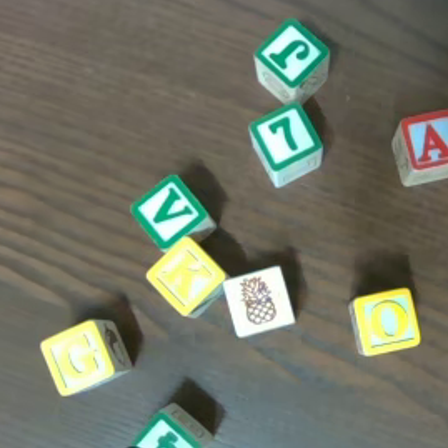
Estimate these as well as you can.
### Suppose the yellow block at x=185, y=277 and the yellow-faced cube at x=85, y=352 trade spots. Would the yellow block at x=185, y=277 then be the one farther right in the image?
no

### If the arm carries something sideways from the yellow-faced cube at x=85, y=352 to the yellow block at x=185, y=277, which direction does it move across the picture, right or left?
right

